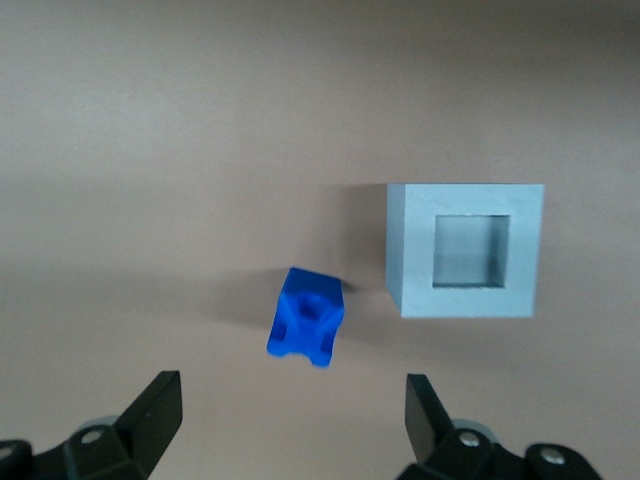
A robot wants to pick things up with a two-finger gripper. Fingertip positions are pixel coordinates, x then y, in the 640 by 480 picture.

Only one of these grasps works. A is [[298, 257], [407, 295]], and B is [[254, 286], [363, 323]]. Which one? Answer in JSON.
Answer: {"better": "B", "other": "misses"}

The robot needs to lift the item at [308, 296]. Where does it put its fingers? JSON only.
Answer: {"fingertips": [[263, 307], [349, 329]]}

